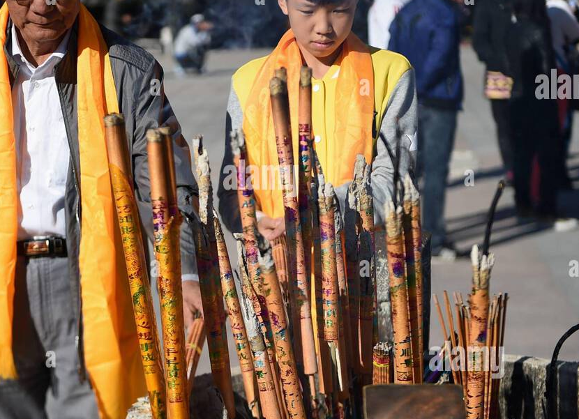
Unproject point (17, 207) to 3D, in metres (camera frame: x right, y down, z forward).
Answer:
(-0.60, 0.00, 2.37)

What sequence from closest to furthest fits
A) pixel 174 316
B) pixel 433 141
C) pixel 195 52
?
pixel 174 316 → pixel 433 141 → pixel 195 52

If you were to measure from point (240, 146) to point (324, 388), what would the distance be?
0.46 metres

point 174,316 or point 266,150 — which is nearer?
point 174,316

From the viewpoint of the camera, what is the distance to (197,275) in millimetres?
1965

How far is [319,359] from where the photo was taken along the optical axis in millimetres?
1861

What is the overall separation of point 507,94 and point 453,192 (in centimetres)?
117

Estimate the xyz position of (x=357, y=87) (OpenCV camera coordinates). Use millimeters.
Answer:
(131, -235, 2073)

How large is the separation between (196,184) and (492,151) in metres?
8.37

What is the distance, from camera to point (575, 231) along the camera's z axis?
6918mm

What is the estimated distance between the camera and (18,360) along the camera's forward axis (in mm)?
2598

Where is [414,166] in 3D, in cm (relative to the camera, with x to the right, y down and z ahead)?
(24, -8, 208)

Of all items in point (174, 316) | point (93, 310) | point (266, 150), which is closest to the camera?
point (174, 316)

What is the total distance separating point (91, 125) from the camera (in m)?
2.30

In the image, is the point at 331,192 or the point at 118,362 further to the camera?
the point at 118,362

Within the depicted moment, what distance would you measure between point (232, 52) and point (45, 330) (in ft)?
91.3

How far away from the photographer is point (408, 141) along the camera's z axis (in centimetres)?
208

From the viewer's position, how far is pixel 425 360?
198 centimetres

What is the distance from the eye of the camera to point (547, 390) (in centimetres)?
209

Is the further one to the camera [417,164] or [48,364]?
[48,364]

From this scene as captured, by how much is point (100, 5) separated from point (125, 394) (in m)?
35.7

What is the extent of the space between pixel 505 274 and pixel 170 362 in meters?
4.28

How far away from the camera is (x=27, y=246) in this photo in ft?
8.14
